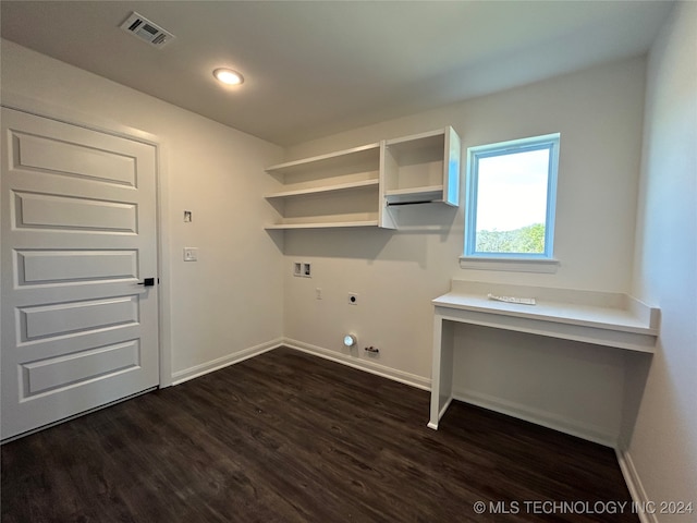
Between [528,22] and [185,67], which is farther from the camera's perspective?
[185,67]

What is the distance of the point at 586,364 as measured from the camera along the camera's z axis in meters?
1.88

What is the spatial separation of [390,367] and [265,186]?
2.40m

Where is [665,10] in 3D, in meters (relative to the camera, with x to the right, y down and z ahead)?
(1.52, -1.20, 1.34)

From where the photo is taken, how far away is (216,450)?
67.6 inches

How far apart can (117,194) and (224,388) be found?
178 centimetres

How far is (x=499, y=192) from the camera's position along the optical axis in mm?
2221

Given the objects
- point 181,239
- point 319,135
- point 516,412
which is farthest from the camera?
point 319,135

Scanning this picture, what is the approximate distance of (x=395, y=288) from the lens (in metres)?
2.66

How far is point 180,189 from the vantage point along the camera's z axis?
8.21 feet

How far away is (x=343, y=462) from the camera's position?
1.63 m

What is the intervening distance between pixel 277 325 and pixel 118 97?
2591mm

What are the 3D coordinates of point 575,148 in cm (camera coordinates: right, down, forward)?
(153, -76, 189)

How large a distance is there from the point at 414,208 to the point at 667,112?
152 cm

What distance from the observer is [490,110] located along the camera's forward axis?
216 cm

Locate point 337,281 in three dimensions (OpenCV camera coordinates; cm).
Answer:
(-12, 22, 305)

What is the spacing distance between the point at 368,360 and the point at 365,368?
0.31 ft

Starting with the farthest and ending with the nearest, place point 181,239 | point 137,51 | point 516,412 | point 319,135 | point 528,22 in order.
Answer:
1. point 319,135
2. point 181,239
3. point 516,412
4. point 137,51
5. point 528,22

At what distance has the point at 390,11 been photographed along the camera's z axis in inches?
55.3

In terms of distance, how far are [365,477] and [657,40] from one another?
9.36 feet

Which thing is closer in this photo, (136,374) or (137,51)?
(137,51)

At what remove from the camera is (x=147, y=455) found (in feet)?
5.46
